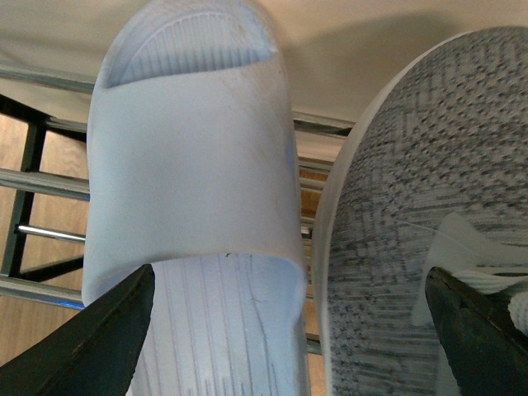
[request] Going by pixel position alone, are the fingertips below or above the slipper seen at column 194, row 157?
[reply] Below
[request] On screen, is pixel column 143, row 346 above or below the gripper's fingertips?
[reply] Below
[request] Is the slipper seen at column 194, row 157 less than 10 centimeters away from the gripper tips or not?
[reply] Yes
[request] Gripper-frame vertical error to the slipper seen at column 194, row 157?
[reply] Up by 2.4 centimeters
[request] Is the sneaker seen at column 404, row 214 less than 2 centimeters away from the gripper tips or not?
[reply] No
